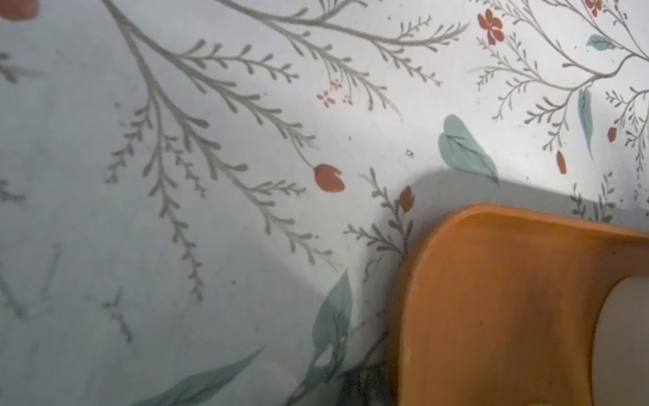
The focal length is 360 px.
[request] What's the range from the camera to the spot at (27, 46)? Measure in inches. Round it.
[reply] 3
[request] Find the depth of the spot at (210, 254). Measure in inches. Round it.
[reply] 4
[request] the camera and the spot at (307, 22) less than 9 in apart?
[reply] yes
[request] what is distance of the spot at (276, 75) to the camera
Measure in inches. Round it.
[reply] 4
[request] Please report the distance between the lens and the spot at (304, 43). Measure in inches. Round it.
[reply] 4
[request] What depth would a depth sensor at the camera report for the spot at (138, 44)? Measure in inches. Round it.
[reply] 3
